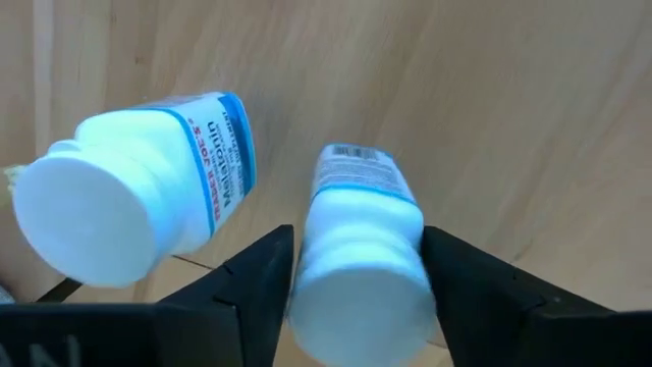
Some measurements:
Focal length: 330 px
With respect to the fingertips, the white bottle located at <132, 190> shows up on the left side of the frame.
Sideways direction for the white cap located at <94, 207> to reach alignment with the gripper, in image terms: right.
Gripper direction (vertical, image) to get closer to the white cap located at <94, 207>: up.
